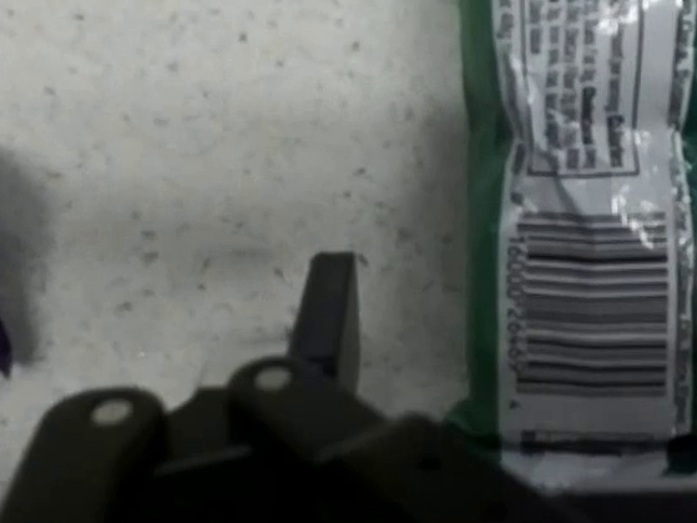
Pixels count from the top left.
Check the photo: how much farther is the surface at x=242, y=263 than the surface at x=636, y=396?
1) 2.7 inches
2) 1.7 inches
3) 1.1 inches

3

Check the photo: how much farther is the surface at x=454, y=383 than the surface at x=650, y=159?
1) 3.5 inches
2) 1.6 inches

2

Check the photo: how much farther is the surface at x=119, y=41 than the surface at x=648, y=10?
1) 1.4 inches
2) 5.4 inches
3) 0.7 inches
4) 2.7 inches

1

